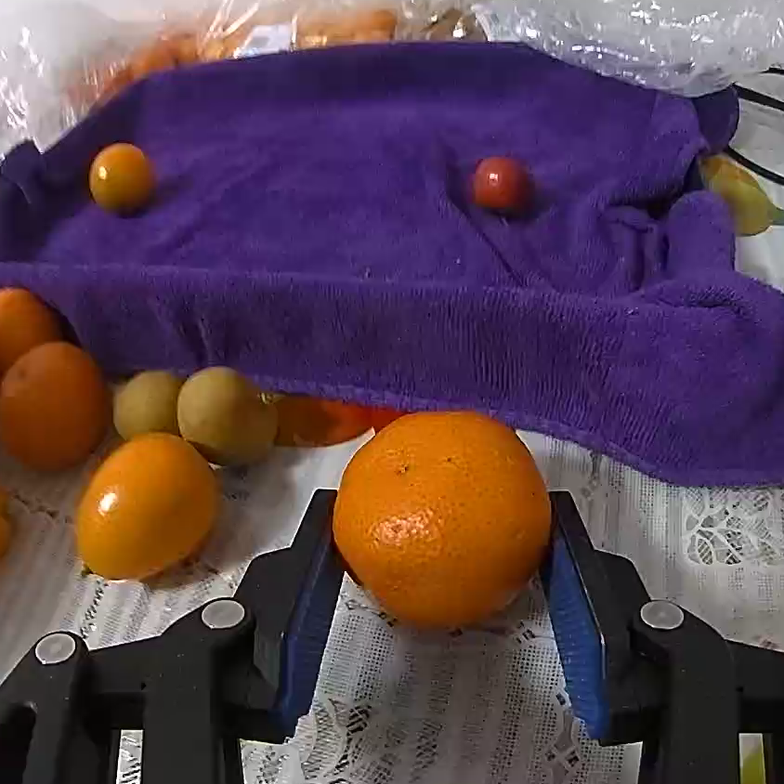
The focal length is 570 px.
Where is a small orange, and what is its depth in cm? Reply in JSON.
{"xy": [443, 501], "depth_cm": 9.5}
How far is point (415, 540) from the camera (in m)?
0.093
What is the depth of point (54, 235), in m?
0.248
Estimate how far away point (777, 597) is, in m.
0.110
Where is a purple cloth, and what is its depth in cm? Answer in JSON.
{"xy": [309, 245], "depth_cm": 21.0}
